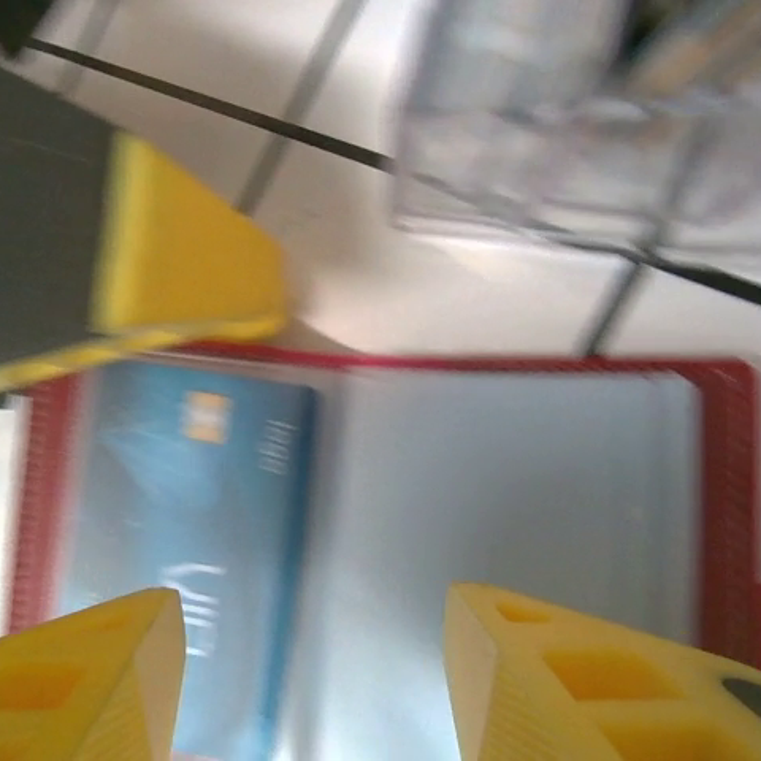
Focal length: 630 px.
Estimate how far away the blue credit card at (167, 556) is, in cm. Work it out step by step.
Real size ≈ 5.9 cm
Endpoints: (62, 541), (300, 576)
Apparent size = √((300 - 62)² + (576 - 541)²) = 241 px
Depth = focal length × real size / apparent size = 630 × 5.9 / 241 = 15.4 cm
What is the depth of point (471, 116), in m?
0.11
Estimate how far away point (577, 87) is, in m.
0.10
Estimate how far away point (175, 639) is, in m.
0.09
